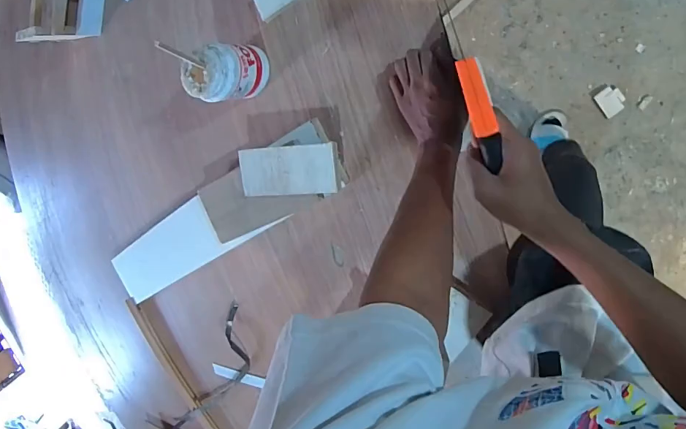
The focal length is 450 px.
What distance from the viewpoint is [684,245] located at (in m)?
1.157

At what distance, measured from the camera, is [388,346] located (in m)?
0.292

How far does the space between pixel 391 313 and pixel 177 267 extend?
608mm

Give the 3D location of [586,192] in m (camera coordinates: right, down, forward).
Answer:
(0.432, -0.035, 0.720)

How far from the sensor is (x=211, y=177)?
2.468ft

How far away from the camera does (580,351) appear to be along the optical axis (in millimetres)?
403

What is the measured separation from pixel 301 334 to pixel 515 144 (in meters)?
0.254

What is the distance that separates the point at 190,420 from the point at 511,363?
33.43 inches

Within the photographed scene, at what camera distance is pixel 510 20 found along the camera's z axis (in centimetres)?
115.8

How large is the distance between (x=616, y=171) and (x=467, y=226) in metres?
0.856

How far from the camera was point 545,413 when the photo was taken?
0.844 ft

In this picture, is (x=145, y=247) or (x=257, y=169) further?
(x=145, y=247)

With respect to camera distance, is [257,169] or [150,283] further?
[150,283]

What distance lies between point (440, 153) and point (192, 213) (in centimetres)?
46.9

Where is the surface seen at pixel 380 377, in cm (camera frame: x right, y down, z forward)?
(1.9, 10.0, 26.5)

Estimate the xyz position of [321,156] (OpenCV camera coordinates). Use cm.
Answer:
(-3.1, -7.8, 61.3)

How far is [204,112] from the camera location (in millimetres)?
727

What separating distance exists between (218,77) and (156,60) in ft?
0.917

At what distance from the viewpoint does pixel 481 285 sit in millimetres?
627

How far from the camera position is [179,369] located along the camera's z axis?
0.934 m
